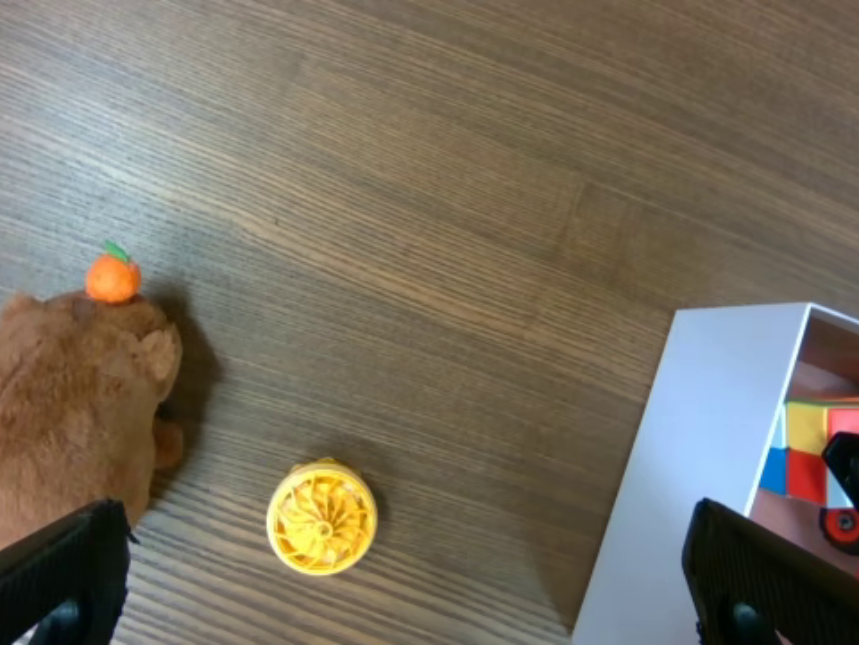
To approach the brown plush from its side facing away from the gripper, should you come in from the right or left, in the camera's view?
left
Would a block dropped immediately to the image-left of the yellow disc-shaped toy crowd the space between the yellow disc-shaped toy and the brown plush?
yes
